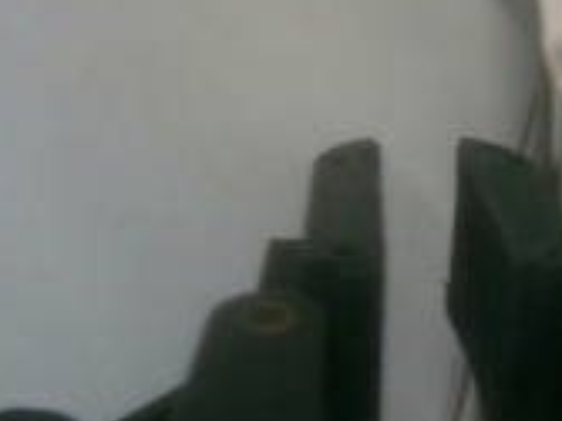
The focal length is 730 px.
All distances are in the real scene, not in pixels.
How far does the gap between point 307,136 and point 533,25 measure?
0.046 m

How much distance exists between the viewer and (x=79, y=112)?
15.0cm

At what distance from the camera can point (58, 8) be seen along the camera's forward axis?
15.2cm

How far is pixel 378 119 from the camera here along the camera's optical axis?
13.6 cm

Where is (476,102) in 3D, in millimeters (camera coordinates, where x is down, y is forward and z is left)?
(-20, 132, -36)

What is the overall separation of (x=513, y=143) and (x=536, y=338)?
65 mm

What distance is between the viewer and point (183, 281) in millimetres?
143

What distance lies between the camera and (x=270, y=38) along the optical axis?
14.1 centimetres

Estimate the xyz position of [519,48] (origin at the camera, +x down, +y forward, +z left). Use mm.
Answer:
(-30, 131, -45)

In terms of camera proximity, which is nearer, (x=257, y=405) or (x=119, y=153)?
(x=257, y=405)

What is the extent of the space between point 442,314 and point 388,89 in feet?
0.140

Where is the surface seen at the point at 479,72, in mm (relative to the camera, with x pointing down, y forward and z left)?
(-26, 132, -37)

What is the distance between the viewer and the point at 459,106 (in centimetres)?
13.3

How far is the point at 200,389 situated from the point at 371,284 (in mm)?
22

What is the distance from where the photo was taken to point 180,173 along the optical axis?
0.474 ft

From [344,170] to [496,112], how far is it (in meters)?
0.048

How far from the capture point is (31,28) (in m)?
0.153

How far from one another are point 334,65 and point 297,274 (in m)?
0.069

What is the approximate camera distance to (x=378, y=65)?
136mm

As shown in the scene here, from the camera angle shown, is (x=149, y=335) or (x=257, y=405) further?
(x=149, y=335)
